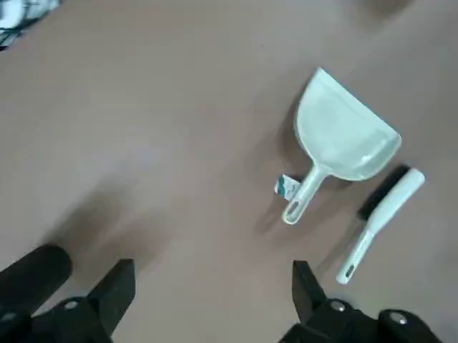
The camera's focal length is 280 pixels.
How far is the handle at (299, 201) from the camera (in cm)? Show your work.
Actual span: about 12.5 cm
Opposite edges: (286, 223), (321, 169)
Span in pixels = sqrt((321 - 286)^2 + (223 - 169)^2) = 64 px
Depth = focal length * actual span / span in pixels = 280 * 12.5 / 64 = 54.7 cm
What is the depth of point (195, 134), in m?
0.570
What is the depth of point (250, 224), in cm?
60.7
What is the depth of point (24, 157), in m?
0.554
